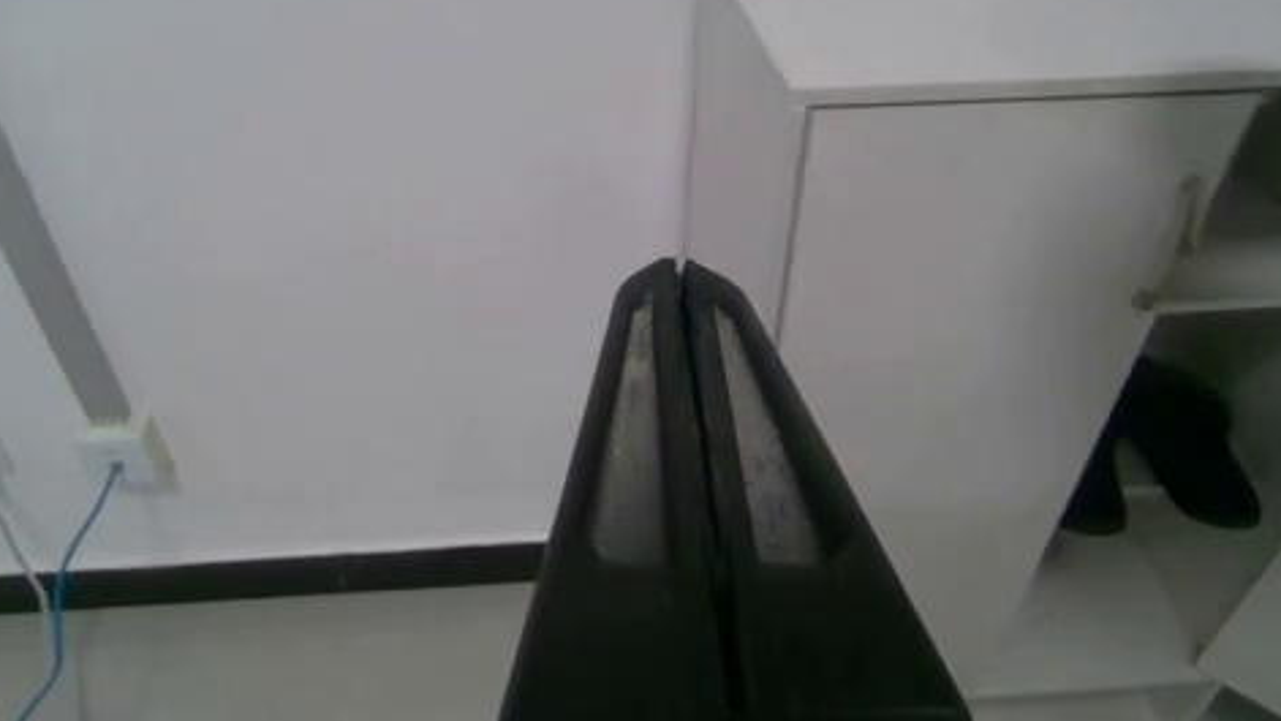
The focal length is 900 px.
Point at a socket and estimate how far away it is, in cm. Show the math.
Pixel: (123, 442)
Edges: (83, 466), (168, 449)
Size in pixels = √((168 − 83)² + (466 − 449)²) = 87 px
Actual size ≈ 8.9 cm
Depth = focal length × actual size ÷ size in pixels = 900 × 8.9 ÷ 87 = 92.1 cm
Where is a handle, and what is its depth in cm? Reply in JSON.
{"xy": [1192, 186], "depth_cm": 50.8}
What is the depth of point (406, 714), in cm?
103.3
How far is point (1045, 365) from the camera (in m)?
0.595
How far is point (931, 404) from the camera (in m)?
0.603
